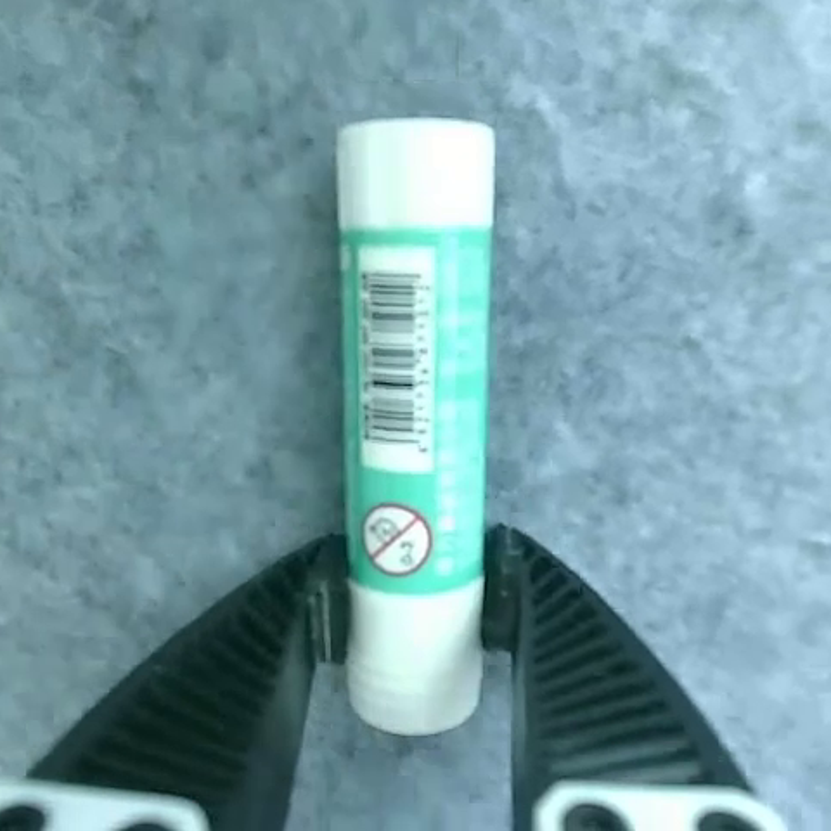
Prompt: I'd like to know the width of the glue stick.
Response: Approx. 1.8 cm

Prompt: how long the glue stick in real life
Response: Approx. 8.2 cm

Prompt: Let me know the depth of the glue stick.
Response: Approx. 9.2 cm

